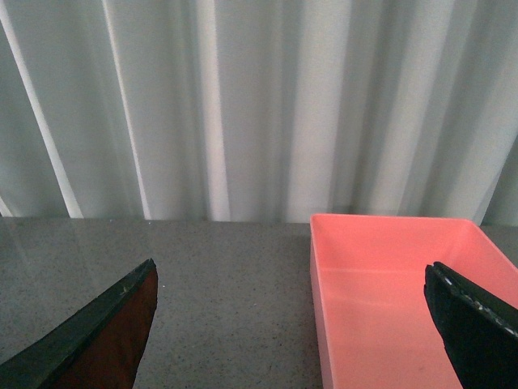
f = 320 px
The gap between the jaw tips and the pink bin at <380, 340> is about 39 centimeters.
